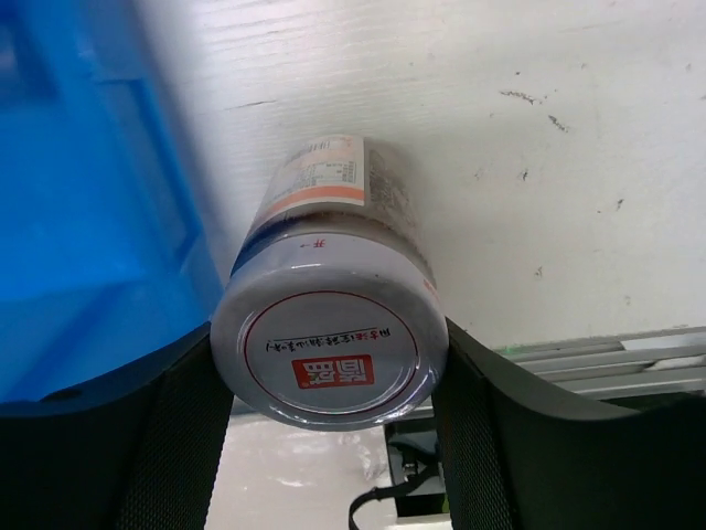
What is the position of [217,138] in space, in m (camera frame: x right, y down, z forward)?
(-0.063, -0.062, 0.200)

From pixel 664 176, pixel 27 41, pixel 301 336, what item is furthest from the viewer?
pixel 664 176

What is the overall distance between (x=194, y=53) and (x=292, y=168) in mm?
79

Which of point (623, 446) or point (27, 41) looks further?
point (27, 41)

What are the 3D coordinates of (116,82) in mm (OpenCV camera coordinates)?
(-79, -63, 143)

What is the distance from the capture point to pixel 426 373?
0.114m

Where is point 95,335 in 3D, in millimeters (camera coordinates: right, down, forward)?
(-116, 29, 193)

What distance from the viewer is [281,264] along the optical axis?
9.9cm

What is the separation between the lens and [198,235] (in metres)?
0.186

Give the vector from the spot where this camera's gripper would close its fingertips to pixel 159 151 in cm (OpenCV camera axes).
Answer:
(-6.8, -6.2, 1.5)

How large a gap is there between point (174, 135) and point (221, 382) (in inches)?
4.94

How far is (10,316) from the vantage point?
225 millimetres

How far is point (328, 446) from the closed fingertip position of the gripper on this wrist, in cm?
17.8

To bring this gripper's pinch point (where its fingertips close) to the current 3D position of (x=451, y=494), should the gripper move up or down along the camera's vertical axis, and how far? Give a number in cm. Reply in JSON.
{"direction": "down", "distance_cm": 4.0}

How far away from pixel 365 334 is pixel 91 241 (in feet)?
0.609

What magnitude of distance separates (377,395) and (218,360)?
0.144ft

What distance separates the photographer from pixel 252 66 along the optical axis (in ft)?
0.605

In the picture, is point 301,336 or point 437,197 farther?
point 437,197

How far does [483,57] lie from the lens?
0.596 feet

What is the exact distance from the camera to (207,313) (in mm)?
183

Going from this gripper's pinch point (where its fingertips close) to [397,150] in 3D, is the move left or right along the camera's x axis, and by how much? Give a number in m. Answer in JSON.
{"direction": "right", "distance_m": 0.027}

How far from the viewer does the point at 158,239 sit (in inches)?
6.50

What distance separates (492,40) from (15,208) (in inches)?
9.46

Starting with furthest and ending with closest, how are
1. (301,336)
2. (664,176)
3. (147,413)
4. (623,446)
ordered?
1. (664,176)
2. (301,336)
3. (147,413)
4. (623,446)

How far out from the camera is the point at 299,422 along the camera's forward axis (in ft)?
0.414

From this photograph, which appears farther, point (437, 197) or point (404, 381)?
point (437, 197)

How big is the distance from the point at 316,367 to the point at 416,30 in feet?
0.473
